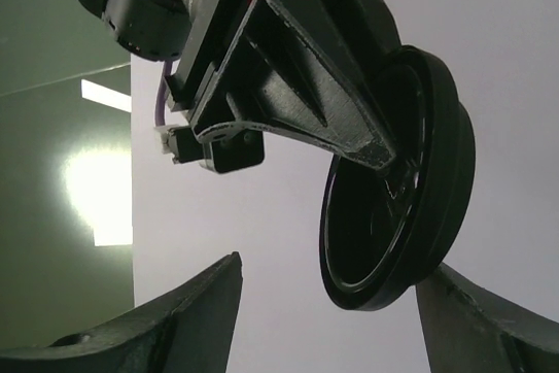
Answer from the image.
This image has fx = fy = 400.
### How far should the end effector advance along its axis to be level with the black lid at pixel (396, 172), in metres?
0.021 metres more.

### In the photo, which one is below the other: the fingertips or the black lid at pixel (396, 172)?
In the photo, the fingertips are below the black lid at pixel (396, 172).

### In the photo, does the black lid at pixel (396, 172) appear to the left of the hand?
No.

